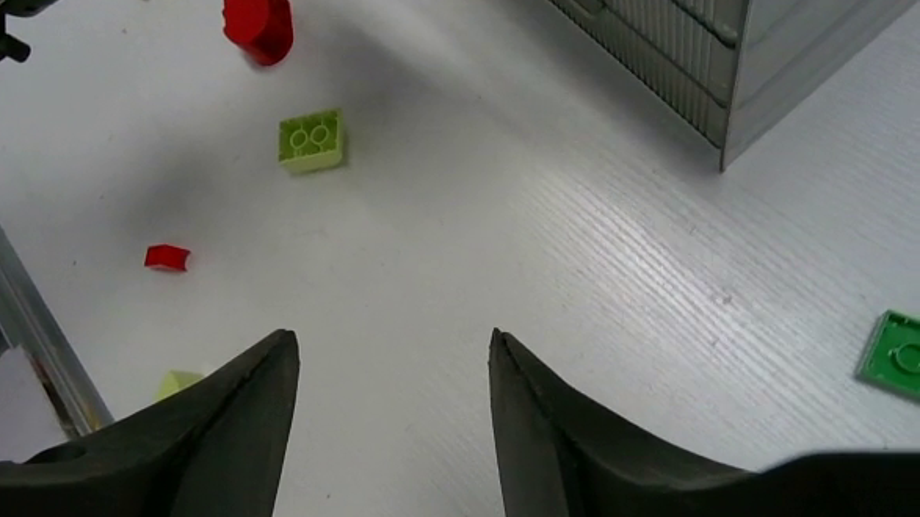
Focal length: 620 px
**Question:** Rotating the image by a half turn, which half holds the green brick at (312, 141), left or right?
**Answer:** right

**Question:** If the image were cropped to keep only x < width / 2, would the red lego at (256, 10) be cut out?
**Answer:** no

**Question:** Which half, top or bottom, does the green brick at (312, 141) occupy after the frame is given a three-quarter turn anticlockwise?
**Answer:** top

